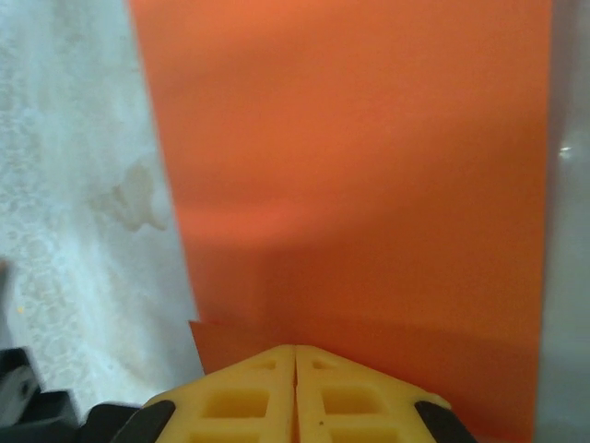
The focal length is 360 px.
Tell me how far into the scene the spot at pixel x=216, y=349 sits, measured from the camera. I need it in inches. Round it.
Roughly 5 inches
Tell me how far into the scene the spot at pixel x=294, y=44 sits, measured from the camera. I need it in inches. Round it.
Roughly 3 inches
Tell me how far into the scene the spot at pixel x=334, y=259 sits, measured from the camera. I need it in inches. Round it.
Roughly 3 inches
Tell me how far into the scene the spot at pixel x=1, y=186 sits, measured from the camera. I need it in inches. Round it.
Roughly 13 inches
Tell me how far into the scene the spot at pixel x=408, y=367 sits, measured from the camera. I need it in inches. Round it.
Roughly 3 inches
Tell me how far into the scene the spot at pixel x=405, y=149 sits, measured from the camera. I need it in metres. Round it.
Roughly 0.06 metres
